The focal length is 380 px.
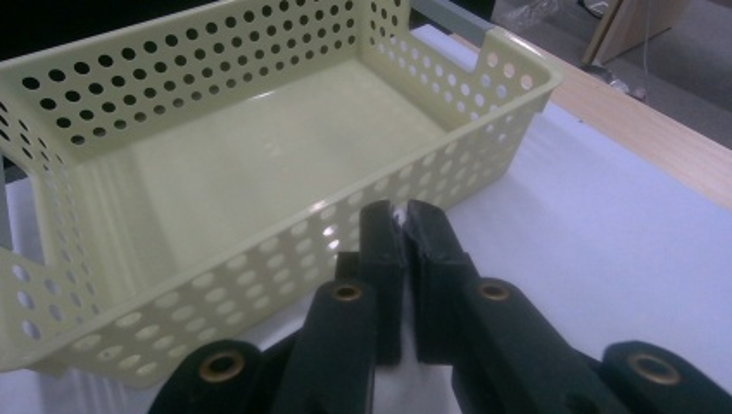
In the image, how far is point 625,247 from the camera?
0.24 metres

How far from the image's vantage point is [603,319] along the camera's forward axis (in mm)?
209

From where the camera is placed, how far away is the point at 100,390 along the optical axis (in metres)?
0.19

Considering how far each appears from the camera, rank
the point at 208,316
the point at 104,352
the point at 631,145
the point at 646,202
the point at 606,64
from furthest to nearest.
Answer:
the point at 606,64
the point at 631,145
the point at 646,202
the point at 208,316
the point at 104,352

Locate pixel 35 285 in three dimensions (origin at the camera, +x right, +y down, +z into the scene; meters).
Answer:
(-0.142, 0.034, 0.160)

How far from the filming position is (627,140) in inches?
12.75

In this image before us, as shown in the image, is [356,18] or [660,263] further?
[356,18]

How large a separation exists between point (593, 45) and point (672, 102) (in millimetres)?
359

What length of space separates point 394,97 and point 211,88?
0.509 ft

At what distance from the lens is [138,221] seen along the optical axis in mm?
255

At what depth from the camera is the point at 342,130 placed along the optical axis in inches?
12.08

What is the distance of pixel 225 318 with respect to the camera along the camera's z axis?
18.5 cm

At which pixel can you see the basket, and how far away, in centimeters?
[199,173], 28.1 centimeters

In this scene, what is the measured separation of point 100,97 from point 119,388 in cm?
19.8

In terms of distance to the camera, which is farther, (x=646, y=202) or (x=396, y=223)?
(x=646, y=202)

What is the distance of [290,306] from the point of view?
0.22 m

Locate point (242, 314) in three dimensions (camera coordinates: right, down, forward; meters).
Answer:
(-0.064, 0.056, 0.194)

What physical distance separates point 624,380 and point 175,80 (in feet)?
1.06
